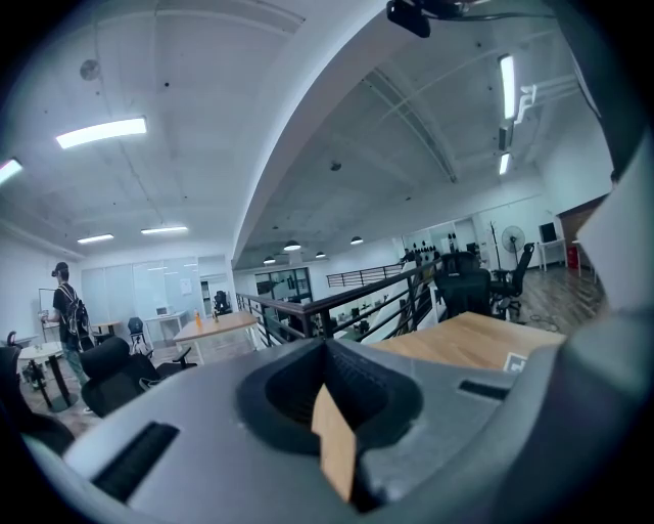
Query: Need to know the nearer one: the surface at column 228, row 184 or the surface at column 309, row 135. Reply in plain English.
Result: Looks like the surface at column 309, row 135.
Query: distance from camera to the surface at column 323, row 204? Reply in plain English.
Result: Roughly 4.82 meters from the viewpoint.
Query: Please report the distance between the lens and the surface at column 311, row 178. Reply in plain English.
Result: Somewhere near 3.47 meters.
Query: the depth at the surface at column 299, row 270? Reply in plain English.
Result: The camera is 6.36 meters from the surface at column 299, row 270.
